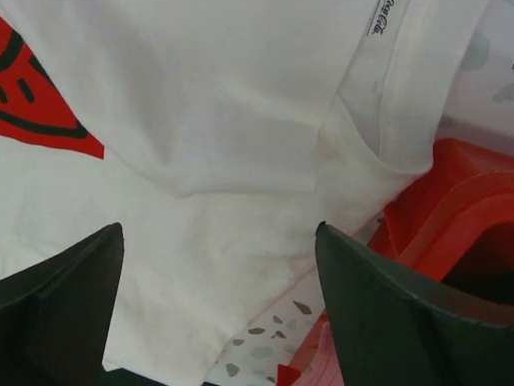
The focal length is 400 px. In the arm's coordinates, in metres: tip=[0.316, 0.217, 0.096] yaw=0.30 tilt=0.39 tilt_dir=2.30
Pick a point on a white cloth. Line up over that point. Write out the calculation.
White cloth: pixel (199, 52)
Spot straight below the gripper: (245, 140)
Gap right in the image ≈ -0.025 m
Gap up in the image ≈ 0.048 m
Image right, in the arm's axes = (cos(yaw), sin(yaw)) = (cos(0.30), sin(0.30)) = (0.955, 0.296)
Image up, in the arm's axes = (-sin(yaw), cos(yaw)) = (-0.296, 0.955)
Move = gap right × image right + gap up × image up = -0.025 × (0.955, 0.296) + 0.048 × (-0.296, 0.955) = (-0.038, 0.038) m
New position = tip + move = (0.316, 0.217) + (-0.038, 0.038) = (0.278, 0.255) m
Length of the move = √((-0.038)² + 0.038²) = 0.054 m
Lined up before moving (within 0.02 m)? 0.054 ≥ 0.02, so no
